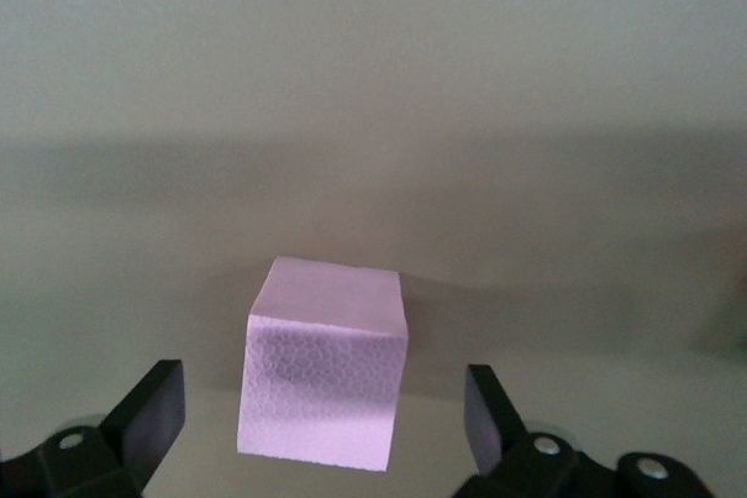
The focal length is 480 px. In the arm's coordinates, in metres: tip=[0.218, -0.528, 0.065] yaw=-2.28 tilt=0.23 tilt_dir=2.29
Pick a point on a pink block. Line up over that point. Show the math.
Pink block: pixel (326, 363)
Where the gripper would land: (326, 382)
Error right in the image: about 0.001 m
Error up in the image: about 0.007 m
Image right, in the arm's axes = (cos(yaw), sin(yaw)) = (cos(-2.28), sin(-2.28)) = (-0.651, -0.759)
Image up, in the arm's axes = (-sin(yaw), cos(yaw)) = (0.759, -0.651)
Move = error right * image right + error up * image up = 0.001 * (-0.651, -0.759) + 0.007 * (0.759, -0.651) = (0.005, -0.005) m
Goal = tip + move = (0.218, -0.528) + (0.005, -0.005) = (0.223, -0.533) m
Distance to move = sqrt(0.005^2 + (-0.005)^2) = 0.007 m
Lined up before moving (within 0.02 m)? 0.007 < 0.02, so yes
